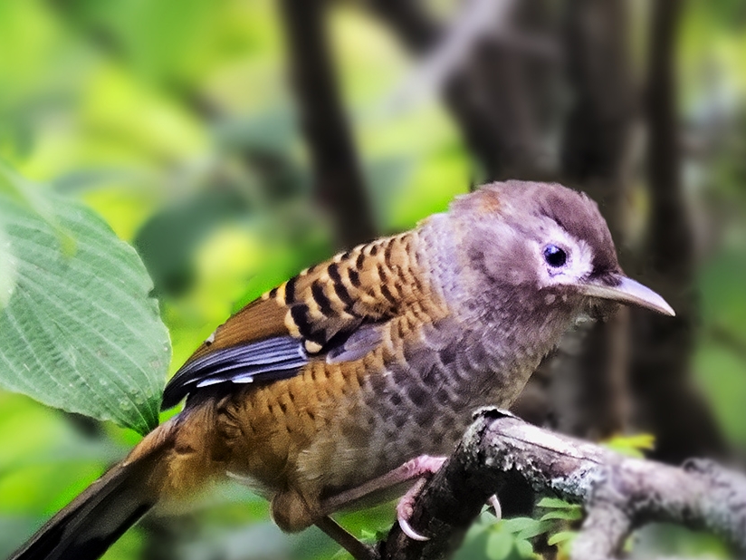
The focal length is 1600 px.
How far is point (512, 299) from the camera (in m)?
0.433
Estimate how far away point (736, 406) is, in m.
0.581
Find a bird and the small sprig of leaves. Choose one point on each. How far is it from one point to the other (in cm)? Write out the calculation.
Bird: pixel (330, 392), depth ≈ 44.2 cm
Small sprig of leaves: pixel (528, 530), depth ≈ 40.0 cm
Offset in the image plane ≈ 6.0 cm
Depth offset = 44.2 - 40.0 = 4.2 cm
Distance = sqrt(offset in the image plane^2 + depth offset^2) = sqrt(6.0^2 + 4.2^2) = 7.3 cm
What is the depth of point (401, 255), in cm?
45.4
